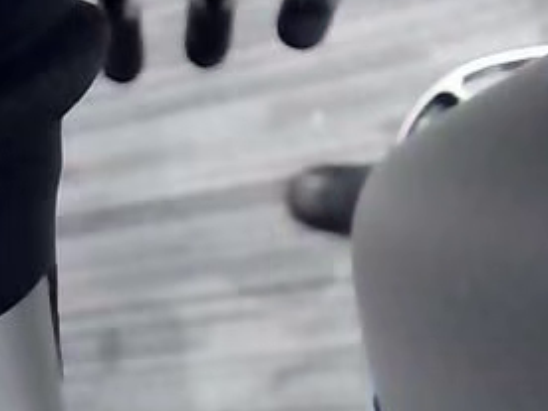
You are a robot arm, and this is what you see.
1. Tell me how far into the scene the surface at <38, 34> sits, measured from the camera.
2.2 inches.
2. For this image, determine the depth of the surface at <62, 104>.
2.5 inches.
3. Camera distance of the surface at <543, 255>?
4.8 inches.
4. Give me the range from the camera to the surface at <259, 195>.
23.3 inches.
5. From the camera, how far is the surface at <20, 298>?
2.8 inches.
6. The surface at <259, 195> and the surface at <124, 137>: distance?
6.1 inches.
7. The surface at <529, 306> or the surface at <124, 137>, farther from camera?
The surface at <124, 137>.
